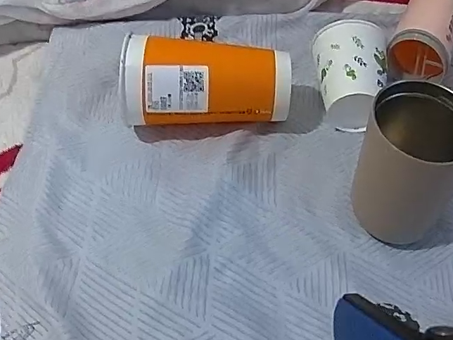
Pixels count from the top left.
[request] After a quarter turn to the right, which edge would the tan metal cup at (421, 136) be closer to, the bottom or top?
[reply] Bottom.
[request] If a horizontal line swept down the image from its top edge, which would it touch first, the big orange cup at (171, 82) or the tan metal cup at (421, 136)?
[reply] The big orange cup.
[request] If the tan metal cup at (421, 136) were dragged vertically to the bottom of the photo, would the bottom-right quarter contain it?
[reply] Yes.
